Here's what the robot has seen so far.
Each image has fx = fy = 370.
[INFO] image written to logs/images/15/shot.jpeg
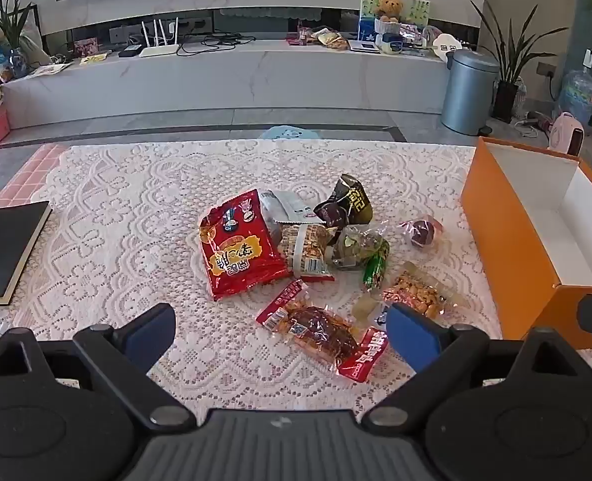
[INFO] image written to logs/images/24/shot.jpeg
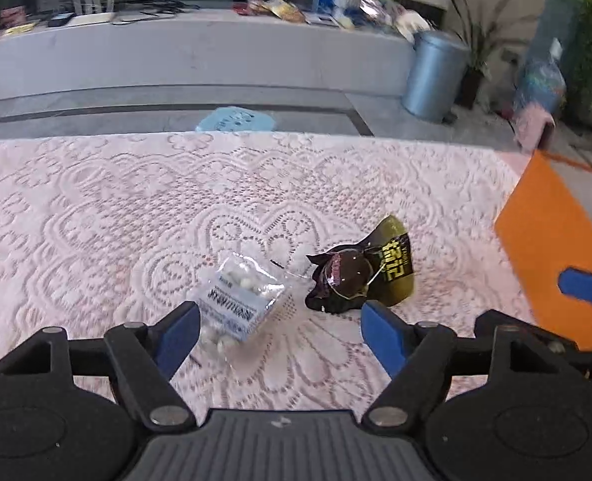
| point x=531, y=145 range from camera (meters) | 1.55 |
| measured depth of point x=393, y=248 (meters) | 0.30 |
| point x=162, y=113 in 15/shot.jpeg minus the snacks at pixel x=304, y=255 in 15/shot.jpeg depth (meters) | 1.35 |
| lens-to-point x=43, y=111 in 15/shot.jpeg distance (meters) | 1.67 |
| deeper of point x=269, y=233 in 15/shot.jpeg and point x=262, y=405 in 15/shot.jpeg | point x=269, y=233 in 15/shot.jpeg |
